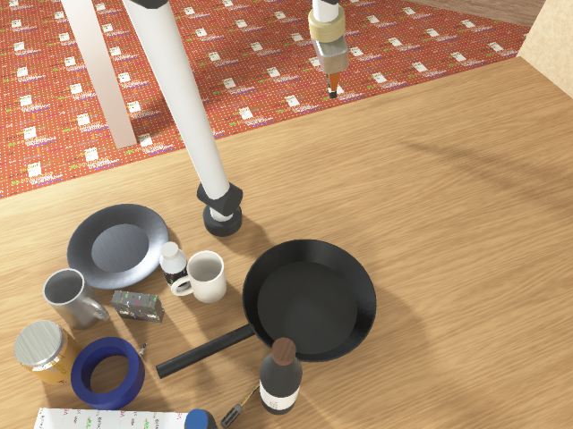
Question: Not the pixel distance, the real one: how far is the bottle at (174, 264) from the mug at (203, 272)? [inches] Reply in plain English.
Answer: Straight-line distance, the bottle at (174, 264) to the mug at (203, 272): 3.7 inches.

Question: Is the box at (138, 307) nearer than 10 inches to the camera or not?
Answer: No

Question: Is the bottle at (174, 264) less than 60 inches from the camera?
Answer: Yes

